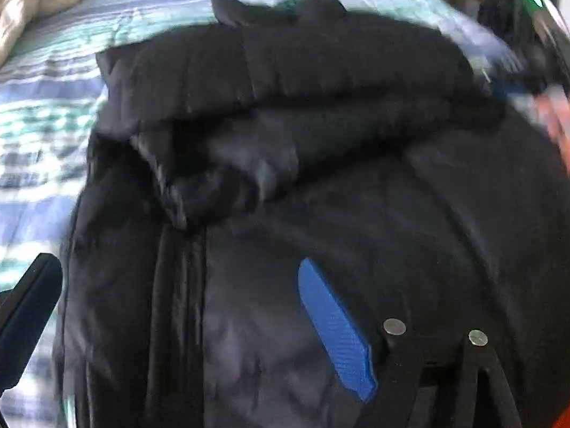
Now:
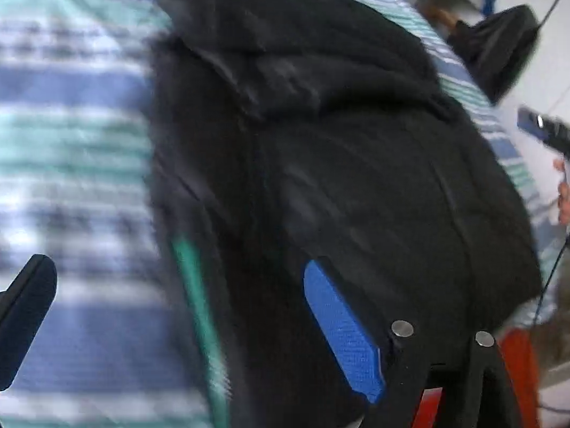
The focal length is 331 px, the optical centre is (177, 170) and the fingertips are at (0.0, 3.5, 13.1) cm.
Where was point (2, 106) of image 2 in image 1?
out of view
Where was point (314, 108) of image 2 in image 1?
[261, 193]
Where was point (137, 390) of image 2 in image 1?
out of view
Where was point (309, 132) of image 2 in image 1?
[260, 227]
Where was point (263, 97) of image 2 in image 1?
[190, 195]
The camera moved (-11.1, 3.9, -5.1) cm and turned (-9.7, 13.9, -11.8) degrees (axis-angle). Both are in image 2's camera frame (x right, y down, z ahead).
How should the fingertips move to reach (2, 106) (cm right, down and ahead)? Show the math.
In image 1: out of view, so can't triangulate
Depth by eye ≈ 24.1 cm
Right of the camera ≈ -14.4 cm
Down from the camera ≈ -5.2 cm
Offset = (right, down, depth) − fingertips = (-14.4, -5.2, 24.1) − (0.0, 3.5, 13.1) = (-14.4, -8.7, 11.0) cm
Between the fingers? no
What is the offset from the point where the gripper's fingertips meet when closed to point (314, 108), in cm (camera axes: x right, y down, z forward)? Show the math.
In image 1: (261, 193)
Lens distortion: small
Without the rotation = (261, 193) rotated by (9.7, -13.9, 11.8) degrees = (179, 145)
Shift in x = 179 − 314 = -135 px
Pixels from centre = 179 − 177 = 2 px
Depth = (focal length × move right − pixels from centre × move ahead) ÷ shift = (331 × (-11.1) − 2 × (-5.1)) ÷ (-135) = (-3674.1 − (-10.2)) ÷ (-135) = -3663.9 ÷ (-135) = 27.1 cm
Right of the camera ≈ 12.0 cm
Down from the camera ≈ -5.4 cm
Offset = (right, down, depth) − fingertips = (12.0, -5.4, 27.1) − (0.0, 3.5, 13.1) = (12.0, -8.9, 14.0) cm
Between the fingers? no
